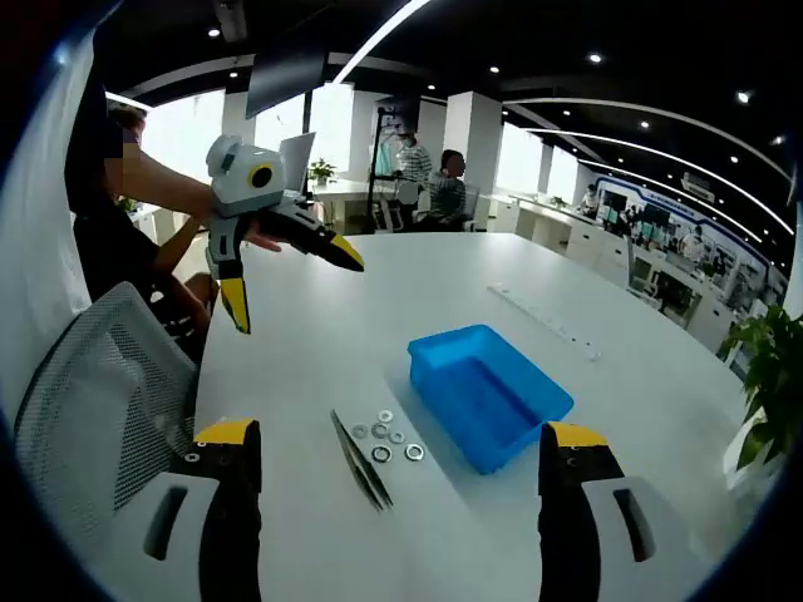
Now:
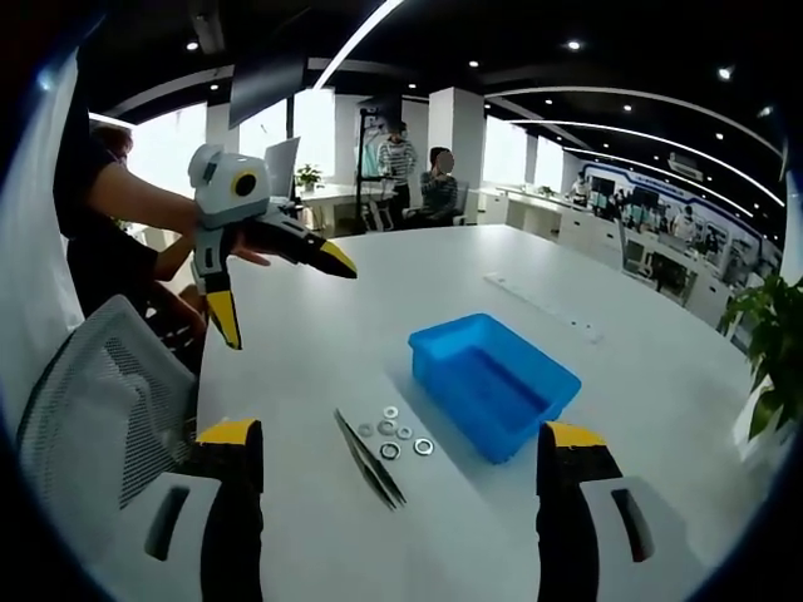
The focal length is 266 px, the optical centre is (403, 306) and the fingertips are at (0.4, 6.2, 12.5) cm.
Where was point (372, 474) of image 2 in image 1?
[363, 476]
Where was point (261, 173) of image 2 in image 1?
[277, 167]
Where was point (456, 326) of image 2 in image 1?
[456, 336]
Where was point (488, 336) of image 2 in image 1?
[488, 348]
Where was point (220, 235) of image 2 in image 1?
[235, 223]
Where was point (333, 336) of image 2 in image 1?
[336, 335]
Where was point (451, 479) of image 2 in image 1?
[439, 486]
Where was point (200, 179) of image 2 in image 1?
[217, 169]
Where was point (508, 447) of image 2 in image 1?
[497, 459]
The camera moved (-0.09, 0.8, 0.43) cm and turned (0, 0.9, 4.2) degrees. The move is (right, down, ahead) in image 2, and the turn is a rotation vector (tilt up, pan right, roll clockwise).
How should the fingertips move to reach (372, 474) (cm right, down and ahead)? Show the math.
Same point in image 1: (363, 476)
Lens distortion: too large to triangulate
Depth by eye: about 19.5 cm
Right of the camera: about -2.6 cm
Down from the camera: about 14.5 cm
From the fingertips = (right, down, depth) - fingertips = (-2.6, 14.5, 19.5) - (0.4, 6.2, 12.5) = (-3.0, 8.3, 7.0) cm
Would the fingertips close on that exact spot? no
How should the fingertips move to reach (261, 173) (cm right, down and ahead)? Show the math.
Same point in image 1: (277, 167)
Lens distortion: too large to triangulate
Depth by eye: about 20.2 cm
Right of the camera: about -13.4 cm
Down from the camera: about -12.6 cm
From the fingertips = (right, down, depth) - fingertips = (-13.4, -12.6, 20.2) - (0.4, 6.2, 12.5) = (-13.8, -18.8, 7.7) cm
Would the fingertips close on that exact spot? no
